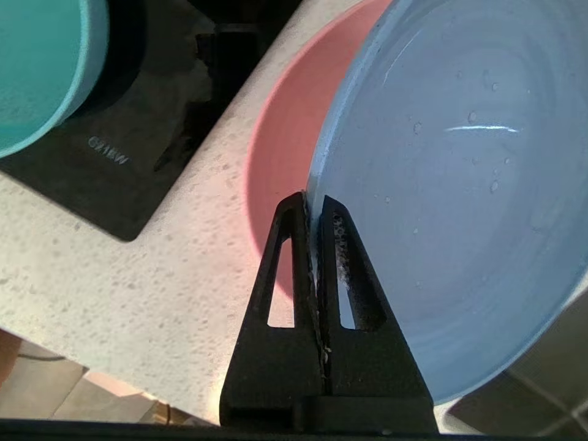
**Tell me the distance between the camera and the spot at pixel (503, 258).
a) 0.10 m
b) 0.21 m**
b) 0.21 m

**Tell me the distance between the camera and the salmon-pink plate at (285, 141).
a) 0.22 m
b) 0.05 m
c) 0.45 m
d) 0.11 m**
a) 0.22 m

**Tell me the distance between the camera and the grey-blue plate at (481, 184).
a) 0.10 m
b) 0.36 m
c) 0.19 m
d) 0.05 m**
c) 0.19 m

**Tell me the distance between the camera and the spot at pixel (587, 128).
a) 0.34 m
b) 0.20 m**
b) 0.20 m

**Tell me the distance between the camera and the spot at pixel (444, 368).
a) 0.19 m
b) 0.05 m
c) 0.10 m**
a) 0.19 m

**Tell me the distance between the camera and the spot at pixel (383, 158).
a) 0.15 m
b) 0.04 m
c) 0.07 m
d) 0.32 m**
a) 0.15 m

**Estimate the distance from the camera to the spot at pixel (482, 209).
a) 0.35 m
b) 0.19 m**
b) 0.19 m

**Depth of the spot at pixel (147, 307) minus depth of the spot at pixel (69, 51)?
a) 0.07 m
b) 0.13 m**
a) 0.07 m

